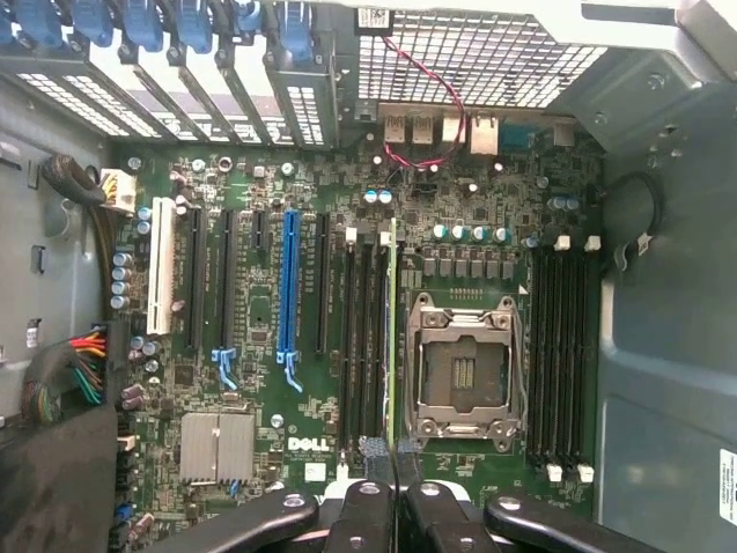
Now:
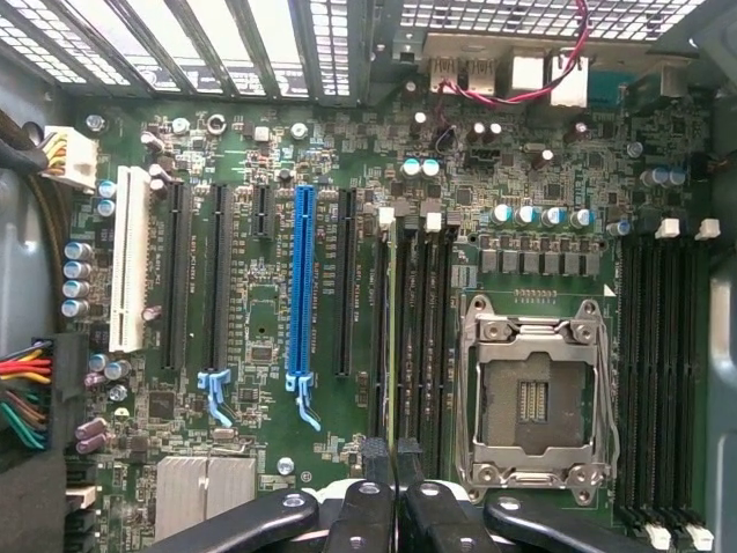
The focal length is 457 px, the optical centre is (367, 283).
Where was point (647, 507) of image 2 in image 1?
[549, 452]
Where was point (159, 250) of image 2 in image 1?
[182, 259]
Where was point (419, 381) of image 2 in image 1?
[377, 357]
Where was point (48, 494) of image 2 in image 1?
[106, 434]
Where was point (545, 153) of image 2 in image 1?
[471, 186]
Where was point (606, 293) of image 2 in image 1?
[521, 291]
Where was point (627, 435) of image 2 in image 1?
[534, 399]
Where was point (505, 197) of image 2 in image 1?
[443, 218]
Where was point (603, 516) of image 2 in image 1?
[518, 461]
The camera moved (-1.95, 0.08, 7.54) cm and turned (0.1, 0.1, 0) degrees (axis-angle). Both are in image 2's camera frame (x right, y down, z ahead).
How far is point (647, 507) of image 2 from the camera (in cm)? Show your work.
Same point in image 1: (549, 452)
Lens distortion: small
Corrected for the turn = (549, 452) rotated by (-0.1, -0.1, 0) degrees = (548, 453)
Shift in x = 548 - 647 = -99 px
Pixels from centre = 548 - 367 = 181 px
Depth = (focal length × move right - pixels from centre × move ahead) / shift = (457 × (-1.95) - 181 × 7.54) / (-99) = (-891.15 - 1364.74) / (-99) = -2255.89 / (-99) = 22.8 cm
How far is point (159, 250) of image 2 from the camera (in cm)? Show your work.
Same point in image 1: (182, 259)
Lens distortion: small
Corrected for the turn = (182, 259) rotated by (-0.1, -0.1, 0) degrees = (181, 260)
Shift in x = 181 - 159 = 22 px
Pixels from centre = 181 - 367 = -186 px
Depth = (focal length × move right - pixels from centre × move ahead) / shift = (457 × (-1.95) - (-186) × 7.54) / 22 = (-891.15 - (-1402.44)) / 22 = 511.29 / 22 = 23.2 cm
